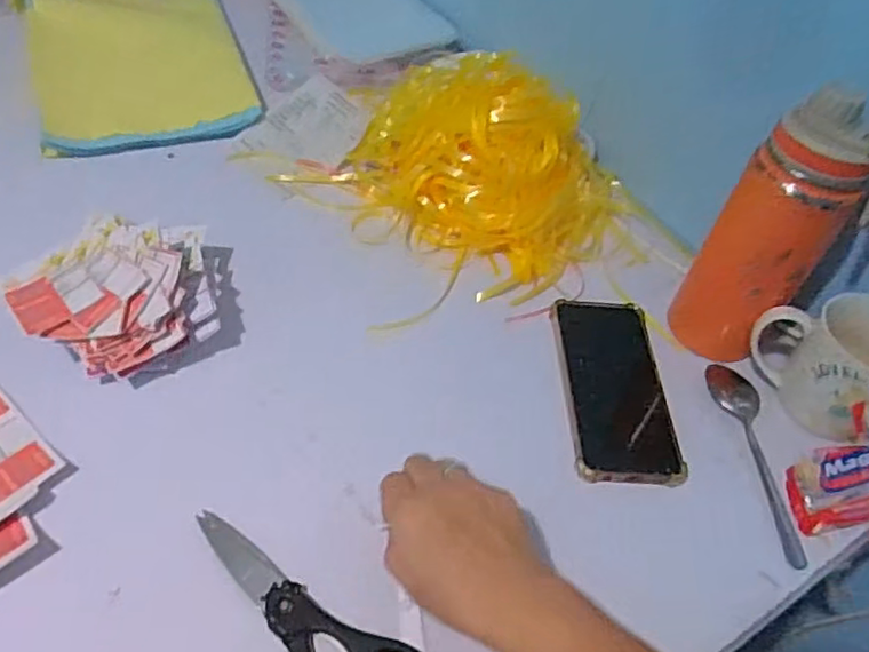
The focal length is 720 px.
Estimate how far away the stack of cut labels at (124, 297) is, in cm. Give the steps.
Endpoints: (2, 295), (216, 295)
True span ~ 16.5 cm
Span in pixels = 216 - 2 = 214 px
Depth = focal length * true span / span in pixels = 720 * 16.5 / 214 = 55.5 cm
